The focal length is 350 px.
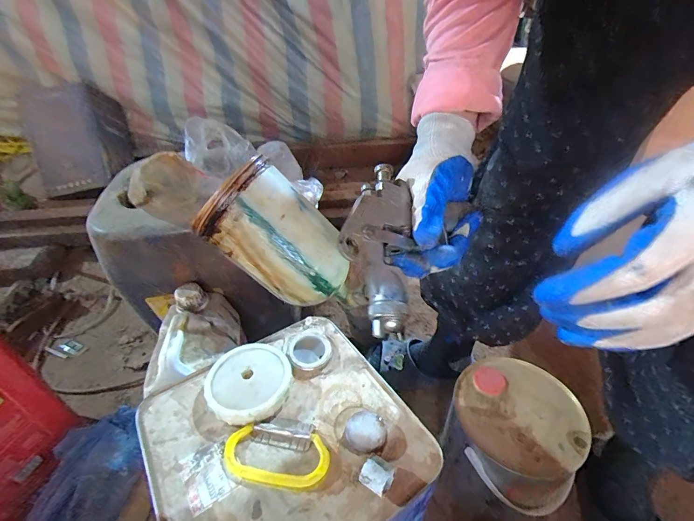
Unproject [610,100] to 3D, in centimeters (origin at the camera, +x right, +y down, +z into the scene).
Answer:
(28.7, -17.4, 38.2)

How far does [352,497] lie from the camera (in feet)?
0.974

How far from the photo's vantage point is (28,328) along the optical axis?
0.919 meters

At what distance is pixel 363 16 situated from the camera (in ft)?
3.580

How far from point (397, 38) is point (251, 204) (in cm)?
119.8

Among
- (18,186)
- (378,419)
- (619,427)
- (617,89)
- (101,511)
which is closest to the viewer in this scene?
(378,419)

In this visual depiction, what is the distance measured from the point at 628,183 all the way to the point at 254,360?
35.7 centimetres

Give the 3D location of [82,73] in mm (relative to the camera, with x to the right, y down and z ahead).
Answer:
(-850, -599, 1129)

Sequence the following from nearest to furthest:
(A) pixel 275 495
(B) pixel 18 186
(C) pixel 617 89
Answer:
(A) pixel 275 495 < (C) pixel 617 89 < (B) pixel 18 186

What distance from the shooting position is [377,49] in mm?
1171

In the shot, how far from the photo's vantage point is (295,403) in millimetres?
365

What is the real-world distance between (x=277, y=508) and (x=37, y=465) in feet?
1.809

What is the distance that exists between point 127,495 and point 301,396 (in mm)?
394

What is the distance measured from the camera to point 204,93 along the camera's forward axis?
1.222 meters

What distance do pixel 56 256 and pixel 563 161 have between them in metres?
1.237

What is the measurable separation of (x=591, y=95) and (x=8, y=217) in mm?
1590

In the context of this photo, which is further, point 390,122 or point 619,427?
point 390,122

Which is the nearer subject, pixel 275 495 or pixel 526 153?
pixel 275 495

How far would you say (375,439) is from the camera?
0.324 m

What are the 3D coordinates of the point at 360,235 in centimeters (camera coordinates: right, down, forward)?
(1.0, -1.9, 26.0)

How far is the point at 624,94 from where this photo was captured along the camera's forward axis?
1.232 feet

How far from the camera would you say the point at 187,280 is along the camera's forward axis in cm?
61.6
